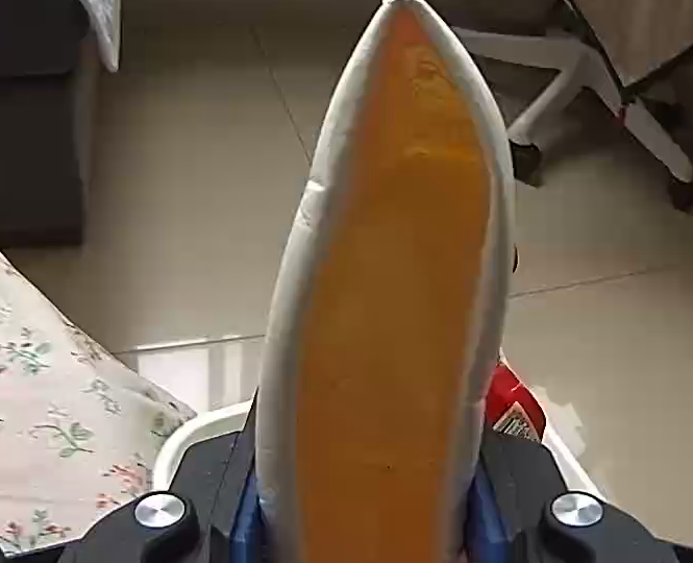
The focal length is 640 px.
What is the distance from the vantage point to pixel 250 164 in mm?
904

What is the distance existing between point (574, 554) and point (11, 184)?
692 millimetres

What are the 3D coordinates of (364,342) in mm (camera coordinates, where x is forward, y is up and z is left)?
(86, -8, -2)

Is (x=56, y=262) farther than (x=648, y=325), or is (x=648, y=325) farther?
(x=648, y=325)

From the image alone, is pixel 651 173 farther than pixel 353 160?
Yes

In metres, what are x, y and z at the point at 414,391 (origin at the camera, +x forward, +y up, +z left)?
(0.087, -0.015, -0.009)

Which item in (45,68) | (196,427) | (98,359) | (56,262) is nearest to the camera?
(196,427)

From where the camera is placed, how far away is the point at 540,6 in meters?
1.258

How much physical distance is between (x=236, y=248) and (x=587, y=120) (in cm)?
77.7

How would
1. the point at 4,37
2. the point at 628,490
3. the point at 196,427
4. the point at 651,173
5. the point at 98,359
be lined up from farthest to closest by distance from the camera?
the point at 651,173 → the point at 628,490 → the point at 4,37 → the point at 98,359 → the point at 196,427

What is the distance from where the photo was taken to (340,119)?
0.085 metres

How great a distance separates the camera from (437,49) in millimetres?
83

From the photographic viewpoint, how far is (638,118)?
3.373 feet

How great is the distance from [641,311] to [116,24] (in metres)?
0.762

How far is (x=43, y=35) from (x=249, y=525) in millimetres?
557

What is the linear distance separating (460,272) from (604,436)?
2.265ft

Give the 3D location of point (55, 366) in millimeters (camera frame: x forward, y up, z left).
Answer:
(340, -50, 166)

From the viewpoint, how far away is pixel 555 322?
798 mm

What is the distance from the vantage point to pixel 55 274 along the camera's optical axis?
0.705 m

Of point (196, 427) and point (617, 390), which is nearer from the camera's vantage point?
point (196, 427)

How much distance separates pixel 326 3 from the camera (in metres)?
1.225

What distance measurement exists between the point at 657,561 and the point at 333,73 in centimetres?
113.3

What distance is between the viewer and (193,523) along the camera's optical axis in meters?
0.079
